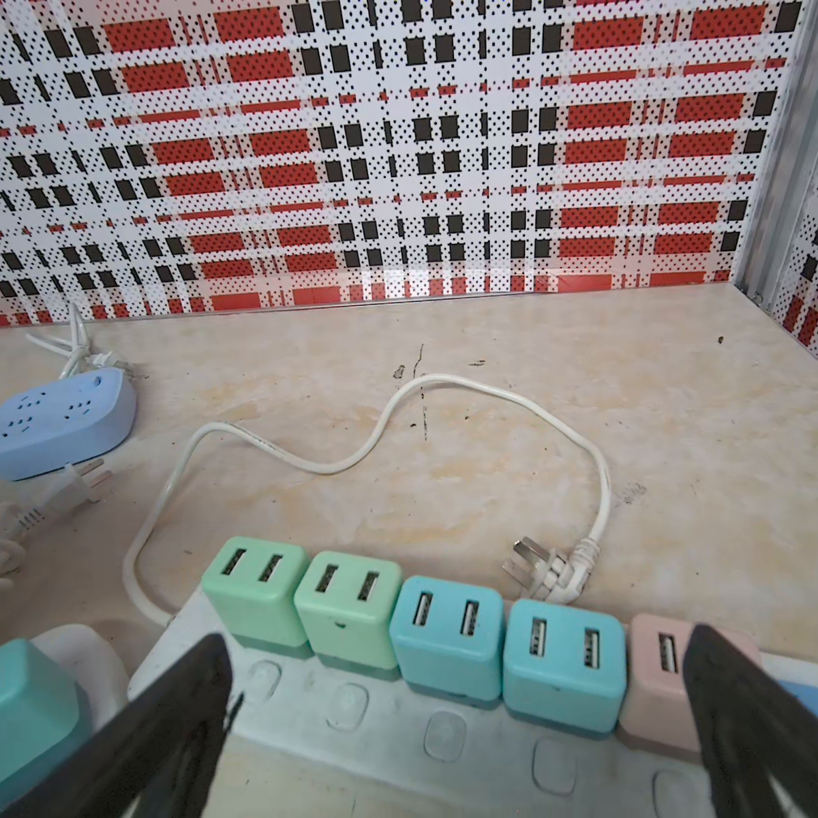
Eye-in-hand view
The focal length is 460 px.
The camera sees the blue power strip at <63, 421> at a depth of 36.4 centimeters.
The camera is separated from the long white power strip at <486, 762> by 17.2 centimeters.
The blue block at <445, 626> sits 16.5 centimeters from the camera.
The breadth of the blue block at <445, 626> is about 4.0 centimeters.
